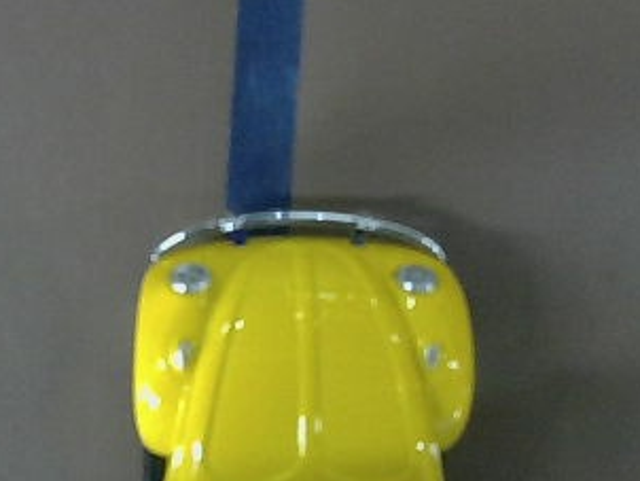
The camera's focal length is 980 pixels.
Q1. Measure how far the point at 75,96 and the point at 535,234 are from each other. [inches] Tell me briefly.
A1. Just about 3 inches.

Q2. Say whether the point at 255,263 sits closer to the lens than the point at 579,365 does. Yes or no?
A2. yes

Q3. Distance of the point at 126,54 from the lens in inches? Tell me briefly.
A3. Roughly 6 inches.

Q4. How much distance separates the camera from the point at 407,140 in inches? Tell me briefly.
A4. Around 6 inches.

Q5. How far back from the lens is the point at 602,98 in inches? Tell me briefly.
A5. Roughly 6 inches.

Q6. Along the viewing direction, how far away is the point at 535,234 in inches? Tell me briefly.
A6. Estimated at 6 inches.

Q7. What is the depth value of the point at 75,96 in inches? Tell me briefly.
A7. Approximately 6 inches.

